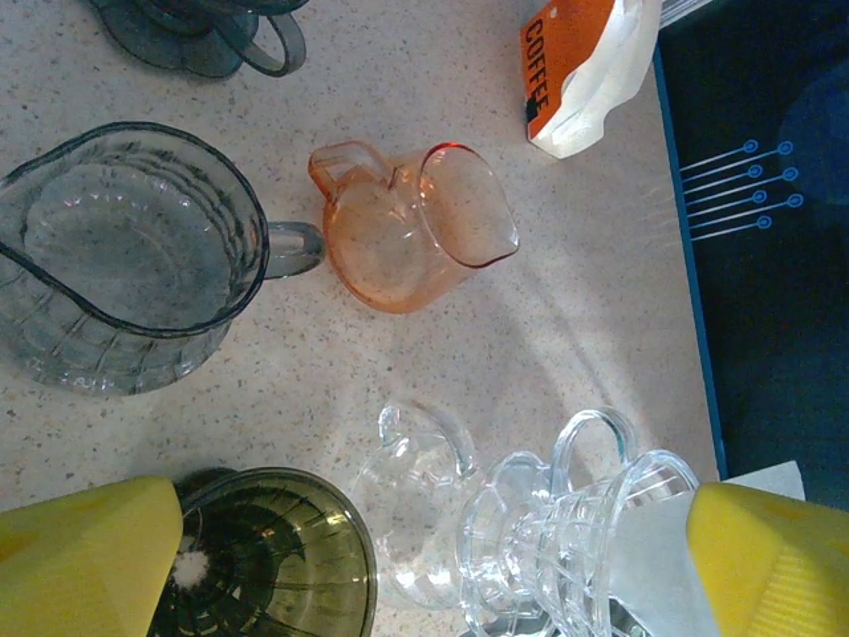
- How far to the left or right of where the gripper is pointing is the orange pitcher at (419,219)? [millimeters]
- Left 8 mm.
- What's the range from the camera to the orange pitcher at (419,219)? [millimeters]
- 278 mm.
